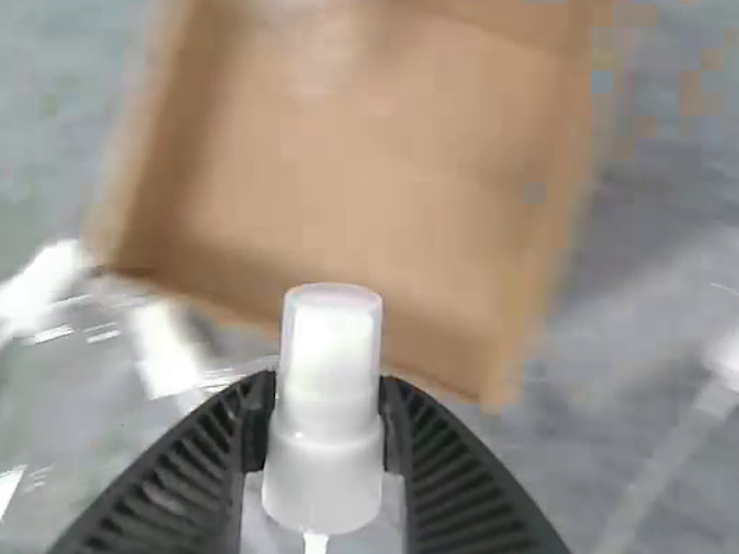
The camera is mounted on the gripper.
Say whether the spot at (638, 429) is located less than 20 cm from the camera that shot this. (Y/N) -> N
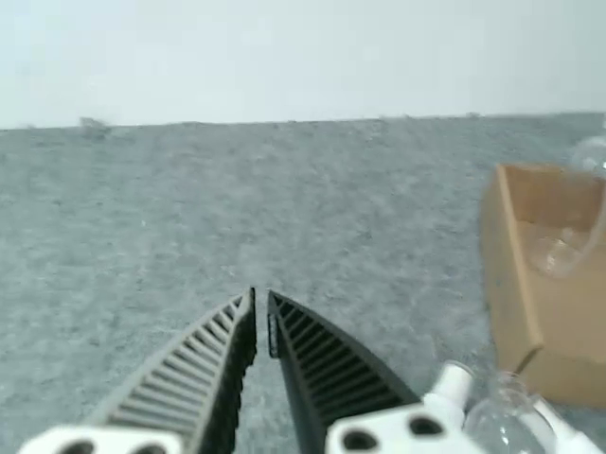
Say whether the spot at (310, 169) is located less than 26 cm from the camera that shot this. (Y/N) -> N
